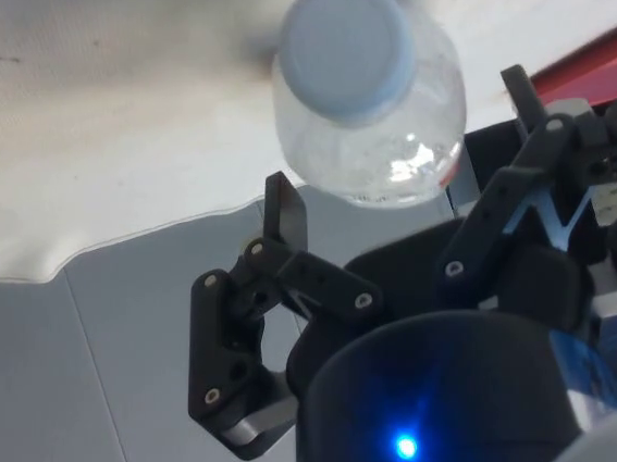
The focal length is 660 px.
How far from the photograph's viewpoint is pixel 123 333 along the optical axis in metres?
1.25

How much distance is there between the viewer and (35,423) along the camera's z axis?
4.001 feet

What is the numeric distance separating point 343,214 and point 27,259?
70.3 centimetres

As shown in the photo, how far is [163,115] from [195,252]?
3.327 ft

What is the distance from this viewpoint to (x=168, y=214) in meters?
0.62

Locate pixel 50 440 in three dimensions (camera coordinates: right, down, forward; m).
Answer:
(-0.472, 0.385, 1.224)

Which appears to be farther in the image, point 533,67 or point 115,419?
point 115,419

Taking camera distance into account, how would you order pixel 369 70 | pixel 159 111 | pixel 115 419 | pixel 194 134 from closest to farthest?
1. pixel 369 70
2. pixel 159 111
3. pixel 194 134
4. pixel 115 419

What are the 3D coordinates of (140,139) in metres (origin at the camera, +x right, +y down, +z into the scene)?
(-0.076, -0.041, 0.301)

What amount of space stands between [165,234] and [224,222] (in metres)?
0.11

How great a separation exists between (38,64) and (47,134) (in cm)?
7.0

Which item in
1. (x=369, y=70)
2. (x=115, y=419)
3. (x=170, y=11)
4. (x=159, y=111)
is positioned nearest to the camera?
(x=369, y=70)

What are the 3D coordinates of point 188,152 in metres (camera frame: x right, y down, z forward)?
(-0.066, -0.043, 0.366)

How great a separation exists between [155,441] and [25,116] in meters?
1.14

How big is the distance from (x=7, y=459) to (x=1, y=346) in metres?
0.20

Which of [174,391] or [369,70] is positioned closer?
[369,70]

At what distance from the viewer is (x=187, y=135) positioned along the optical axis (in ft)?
1.06

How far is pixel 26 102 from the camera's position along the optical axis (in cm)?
20.7

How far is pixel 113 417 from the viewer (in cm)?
124.6

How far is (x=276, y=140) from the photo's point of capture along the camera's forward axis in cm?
41.7

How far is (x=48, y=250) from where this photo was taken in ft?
1.90

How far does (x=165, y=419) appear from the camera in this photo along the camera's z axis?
1.26 m

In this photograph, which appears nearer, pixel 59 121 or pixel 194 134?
pixel 59 121
